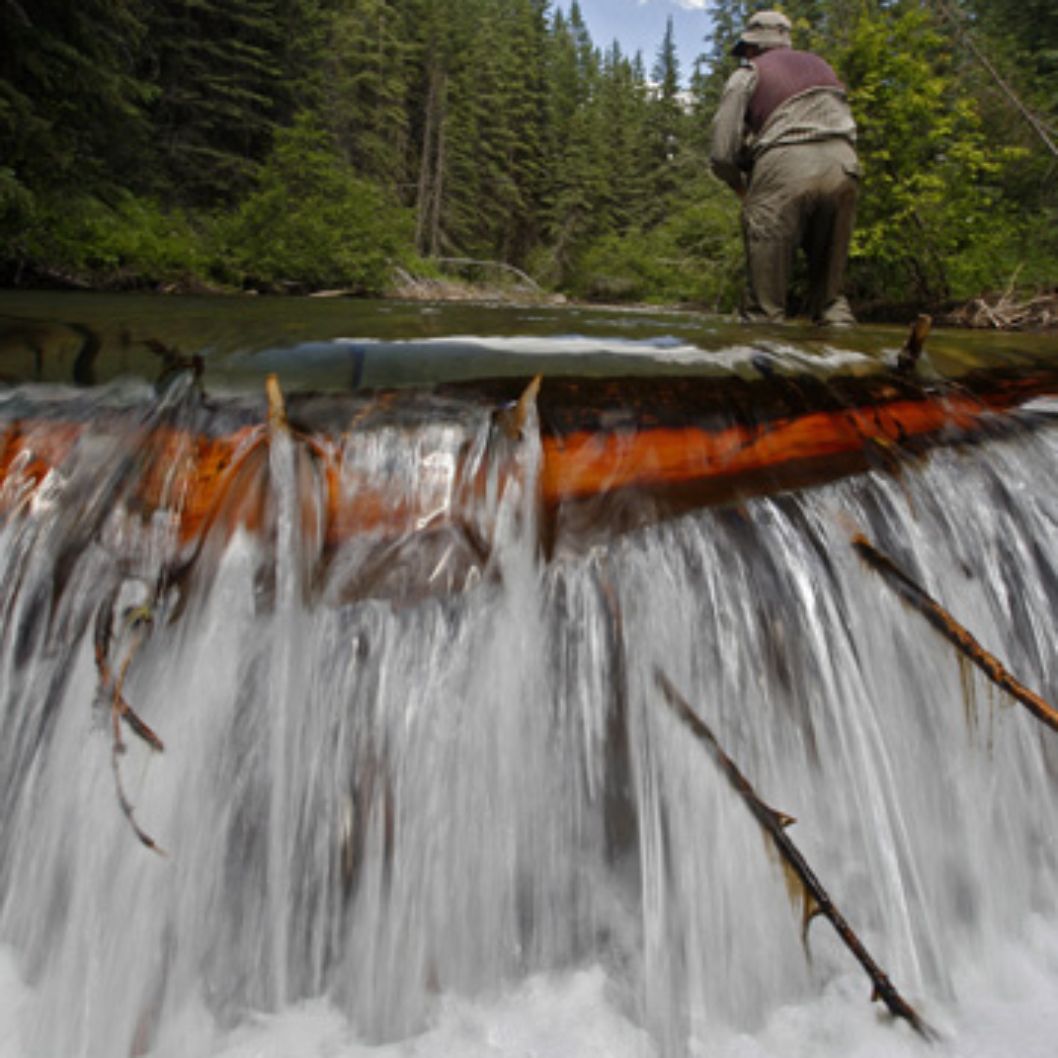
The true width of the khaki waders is 0.56 metres.
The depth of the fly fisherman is 4.35 metres.
